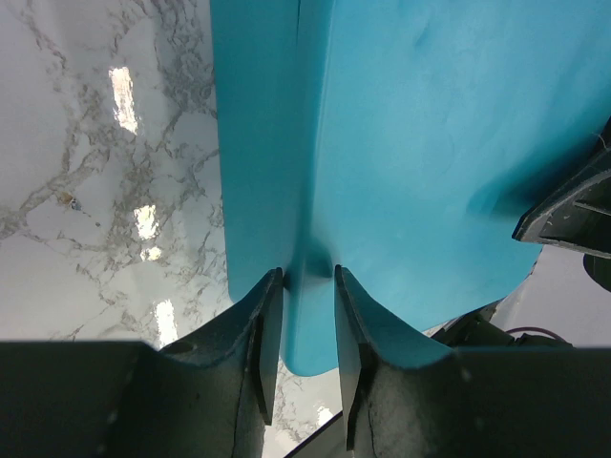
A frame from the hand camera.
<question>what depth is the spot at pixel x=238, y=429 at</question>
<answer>It's roughly 0.068 m from the lens.</answer>
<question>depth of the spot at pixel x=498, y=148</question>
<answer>Estimated at 0.174 m.</answer>
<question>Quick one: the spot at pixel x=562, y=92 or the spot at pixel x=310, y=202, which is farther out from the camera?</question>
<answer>The spot at pixel x=562, y=92 sits farther back.</answer>
